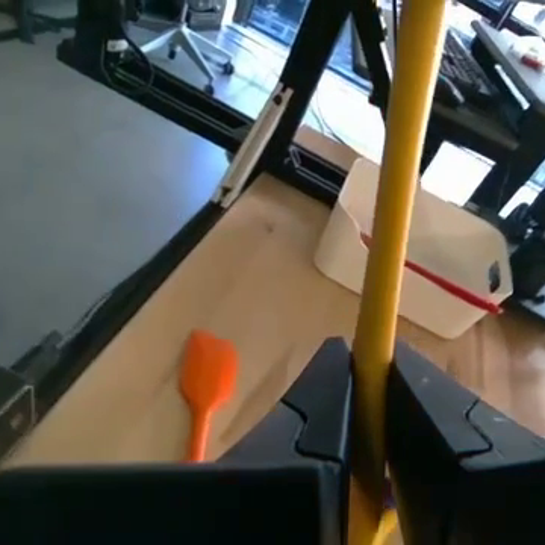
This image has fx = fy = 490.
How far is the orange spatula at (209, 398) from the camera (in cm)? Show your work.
Actual size ≈ 3.1 cm
Edge pixels: (182, 393), (225, 401)
Apparent size = √((225 - 182)² + (401 - 393)²) = 44 px
Distance from the camera = focal length · actual size / apparent size = 490 · 3.1 / 44 = 34.5 cm
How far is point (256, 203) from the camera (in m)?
0.554
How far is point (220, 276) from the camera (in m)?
0.447
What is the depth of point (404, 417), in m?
0.077
